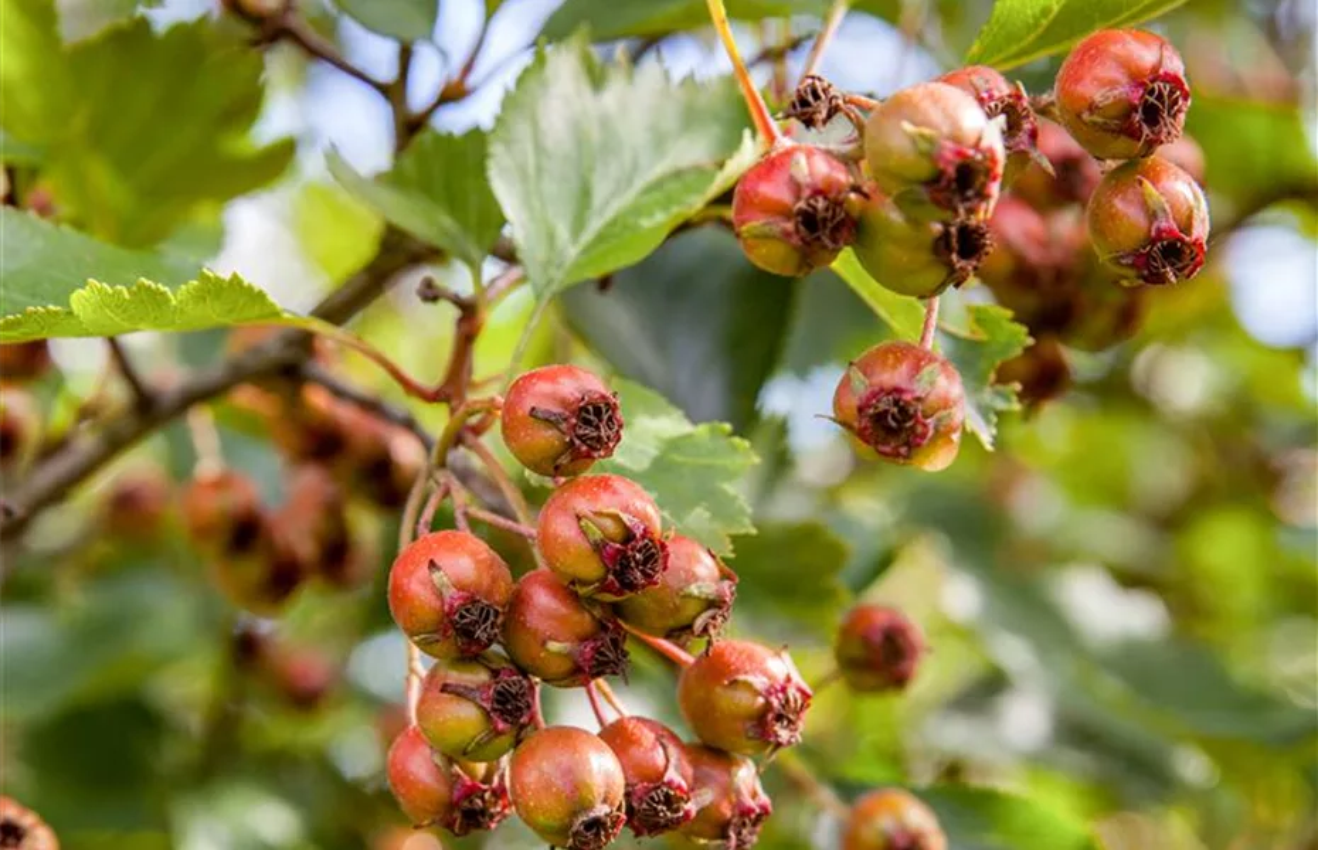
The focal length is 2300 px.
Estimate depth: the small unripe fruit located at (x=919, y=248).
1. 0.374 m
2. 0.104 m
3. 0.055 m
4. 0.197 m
4.
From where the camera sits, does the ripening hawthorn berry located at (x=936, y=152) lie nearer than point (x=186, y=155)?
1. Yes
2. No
1.
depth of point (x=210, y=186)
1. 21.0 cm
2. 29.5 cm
2.
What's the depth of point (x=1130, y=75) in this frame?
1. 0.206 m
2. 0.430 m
1.
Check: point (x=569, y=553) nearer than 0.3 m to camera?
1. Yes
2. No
1.
